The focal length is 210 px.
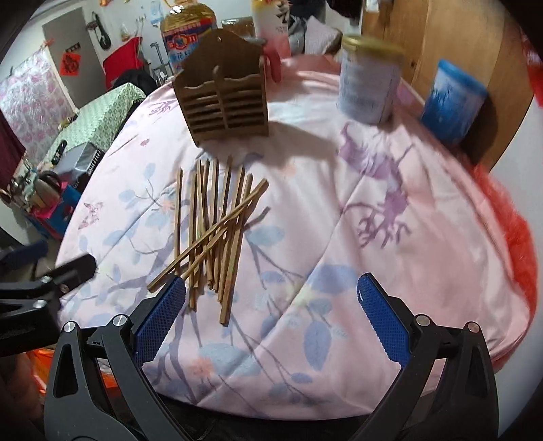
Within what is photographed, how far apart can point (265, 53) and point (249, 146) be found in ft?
0.842

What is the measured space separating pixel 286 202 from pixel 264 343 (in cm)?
17.9

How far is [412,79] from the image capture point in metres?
0.491

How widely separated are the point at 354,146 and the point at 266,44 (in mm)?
330

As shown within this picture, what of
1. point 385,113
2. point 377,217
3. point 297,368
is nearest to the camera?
point 297,368

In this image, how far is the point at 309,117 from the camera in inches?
15.04

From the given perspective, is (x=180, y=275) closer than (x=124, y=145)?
Yes

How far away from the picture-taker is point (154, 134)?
1.318ft

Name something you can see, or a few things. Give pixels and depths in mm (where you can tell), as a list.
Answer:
- red pot [273,64]: 400 mm
- blue tub [451,101]
- gold-lidded white tin [368,81]: 291 mm

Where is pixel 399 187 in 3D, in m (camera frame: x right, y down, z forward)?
(0.175, -0.041, 0.246)

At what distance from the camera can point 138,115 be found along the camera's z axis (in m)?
0.455

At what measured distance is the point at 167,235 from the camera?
26.6 centimetres

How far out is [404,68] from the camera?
51.5cm

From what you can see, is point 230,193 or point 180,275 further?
point 230,193

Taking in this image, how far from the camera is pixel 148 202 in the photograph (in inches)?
11.78

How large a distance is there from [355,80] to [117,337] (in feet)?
1.467

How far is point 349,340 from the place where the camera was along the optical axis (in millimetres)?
181

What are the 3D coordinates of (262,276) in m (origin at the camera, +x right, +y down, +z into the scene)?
(-0.011, 0.068, 0.231)
